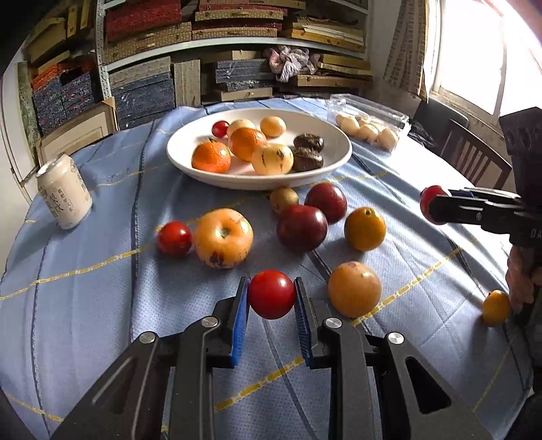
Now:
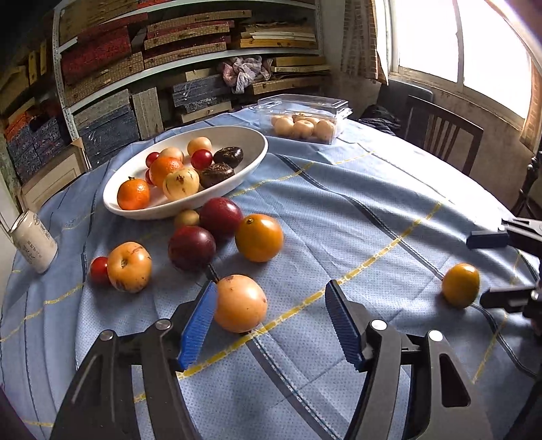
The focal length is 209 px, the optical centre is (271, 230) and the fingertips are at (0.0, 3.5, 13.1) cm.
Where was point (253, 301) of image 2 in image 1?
[377, 288]
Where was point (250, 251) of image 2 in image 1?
[358, 240]
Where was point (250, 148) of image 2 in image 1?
[331, 140]
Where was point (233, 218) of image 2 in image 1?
[342, 206]
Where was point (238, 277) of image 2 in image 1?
[359, 264]
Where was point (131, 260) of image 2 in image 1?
[236, 230]
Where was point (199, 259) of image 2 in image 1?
[312, 240]
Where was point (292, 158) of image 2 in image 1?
[365, 159]
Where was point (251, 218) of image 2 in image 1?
[368, 210]
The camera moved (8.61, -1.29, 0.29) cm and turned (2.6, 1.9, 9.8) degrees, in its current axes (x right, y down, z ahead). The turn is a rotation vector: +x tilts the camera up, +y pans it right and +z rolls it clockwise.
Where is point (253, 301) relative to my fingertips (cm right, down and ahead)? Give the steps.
In image 1: (377, 288)
Lens distortion: too large to triangulate
Estimated depth ≈ 12.5 cm
Right of the camera ≈ -1.2 cm
Down from the camera ≈ 4.5 cm
Offset = (right, down, depth) − fingertips = (-1.2, 4.5, 12.5) − (0.0, 3.5, 13.1) = (-1.2, 1.0, -0.6) cm
Is that point where the fingertips would close? yes
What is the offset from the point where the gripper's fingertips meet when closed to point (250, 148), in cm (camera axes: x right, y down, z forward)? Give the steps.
In image 1: (331, 140)
Lens distortion: too large to triangulate
Estimated depth ≈ 30.3 cm
Right of the camera ≈ -3.2 cm
Down from the camera ≈ -12.6 cm
Offset = (right, down, depth) − fingertips = (-3.2, -12.6, 30.3) − (0.0, 3.5, 13.1) = (-3.2, -16.1, 17.2) cm
Is that point where the fingertips would close? no
